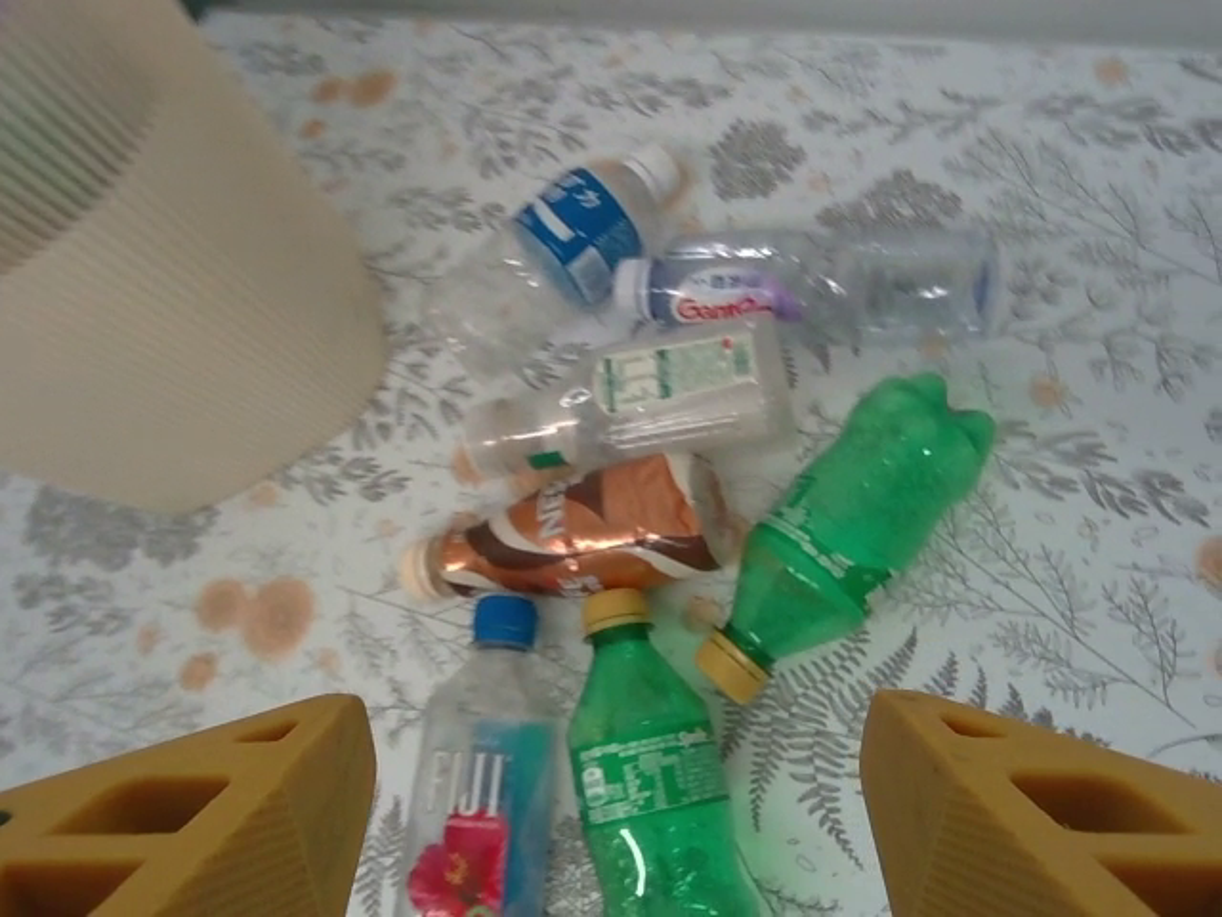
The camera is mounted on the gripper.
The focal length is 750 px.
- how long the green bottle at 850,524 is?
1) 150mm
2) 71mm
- 1) 150mm
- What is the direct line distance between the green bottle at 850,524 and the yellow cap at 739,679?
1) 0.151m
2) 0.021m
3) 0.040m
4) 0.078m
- 4) 0.078m
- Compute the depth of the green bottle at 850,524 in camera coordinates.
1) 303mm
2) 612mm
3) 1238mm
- 1) 303mm
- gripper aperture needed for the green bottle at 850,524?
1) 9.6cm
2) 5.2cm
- 2) 5.2cm
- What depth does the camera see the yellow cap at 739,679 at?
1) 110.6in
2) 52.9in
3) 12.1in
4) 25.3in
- 3) 12.1in
